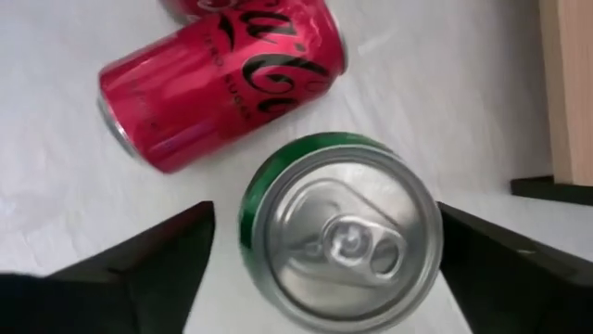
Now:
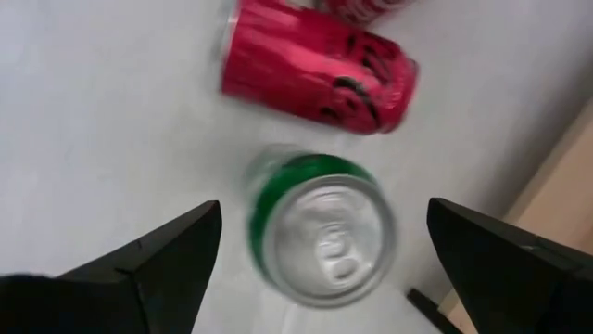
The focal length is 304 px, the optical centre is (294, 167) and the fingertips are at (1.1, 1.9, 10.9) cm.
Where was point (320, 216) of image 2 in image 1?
[312, 218]
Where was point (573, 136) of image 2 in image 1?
out of view
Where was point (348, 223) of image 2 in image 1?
[350, 200]
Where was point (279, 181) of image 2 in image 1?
[247, 210]
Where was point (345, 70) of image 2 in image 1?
[242, 54]
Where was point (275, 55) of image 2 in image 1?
[177, 97]
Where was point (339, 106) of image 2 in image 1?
[270, 89]
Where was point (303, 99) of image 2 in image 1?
[236, 114]
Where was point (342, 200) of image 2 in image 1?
[323, 184]
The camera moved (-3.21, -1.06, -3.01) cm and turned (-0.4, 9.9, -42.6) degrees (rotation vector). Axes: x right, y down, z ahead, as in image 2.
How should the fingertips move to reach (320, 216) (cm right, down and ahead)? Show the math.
Same point in image 1: (312, 218)
Lens distortion: small
Corrected for the turn = (312, 218) rotated by (0.4, -9.9, 42.6) degrees = (225, 197)
Disparity in x = 225 - 320 = -95 px
Pixels from centre = 225 - 294 = -69 px
Depth = (focal length * move right - pixels from centre * move ahead) / disparity = (304 * (-3.21) - (-69) * (-3.01)) / (-95) = (-975.84 - 207.69) / (-95) = -1183.53 / (-95) = 12.5 cm
Right of the camera = (x - centre x) * depth / focal length = (320 - 294) * 12.5 / 304 = 1.1 cm
Down from the camera = (y - centre y) * depth / focal length = (216 - 167) * 12.5 / 304 = 2.0 cm
Offset = (right, down, depth) - fingertips = (1.1, 2.0, 12.5) - (1.1, 1.9, 10.9) = (0.0, 0.1, 1.6) cm
Is that point where the fingertips would close? maybe
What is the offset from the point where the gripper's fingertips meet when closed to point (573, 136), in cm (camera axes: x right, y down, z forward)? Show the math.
Same point in image 1: out of view, so can't triangulate
Depth by eye ≈ 23.7 cm
Right of the camera ≈ 22.1 cm
Down from the camera ≈ -2.4 cm
Offset = (right, down, depth) - fingertips = (22.1, -2.4, 23.7) - (1.1, 1.9, 10.9) = (21.0, -4.3, 12.8) cm
Is that point where the fingertips would close? no
